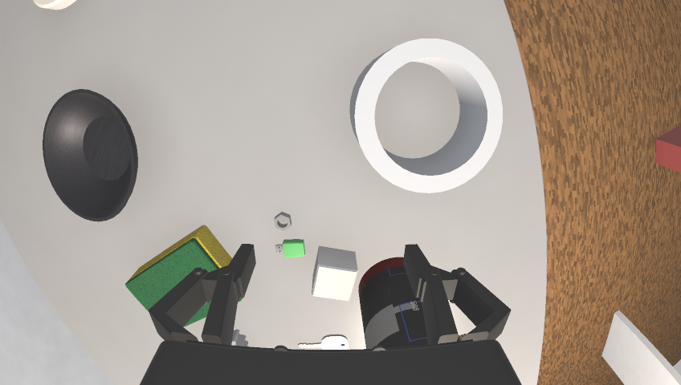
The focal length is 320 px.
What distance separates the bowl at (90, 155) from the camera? It's about 22.9 cm away.
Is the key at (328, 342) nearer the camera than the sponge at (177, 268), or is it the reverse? I'd say the sponge.
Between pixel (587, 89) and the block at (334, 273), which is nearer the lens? The block at (334, 273) is the nearer one.
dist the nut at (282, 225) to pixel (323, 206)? Estimated: 3.8 cm.
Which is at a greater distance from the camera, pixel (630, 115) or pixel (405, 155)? Pixel (630, 115) sits farther back.
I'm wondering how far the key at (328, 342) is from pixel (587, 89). Just about 143.4 cm.
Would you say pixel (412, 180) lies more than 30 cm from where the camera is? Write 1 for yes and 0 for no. 0
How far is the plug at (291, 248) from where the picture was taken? Its depth is about 26.1 cm.
